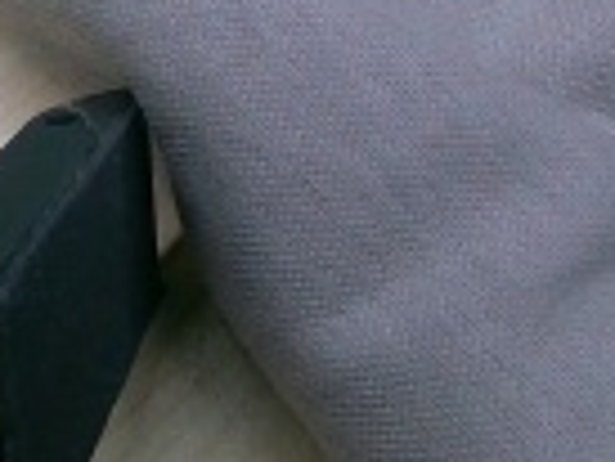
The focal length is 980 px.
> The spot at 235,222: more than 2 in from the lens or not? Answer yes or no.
Yes.
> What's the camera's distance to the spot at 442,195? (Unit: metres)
0.086 m.
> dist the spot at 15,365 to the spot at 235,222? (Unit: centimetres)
2.4 cm.
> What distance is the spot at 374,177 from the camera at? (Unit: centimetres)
8.5 cm.
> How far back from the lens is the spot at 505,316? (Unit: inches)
3.3 in.
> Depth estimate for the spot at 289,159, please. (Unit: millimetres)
84 mm.
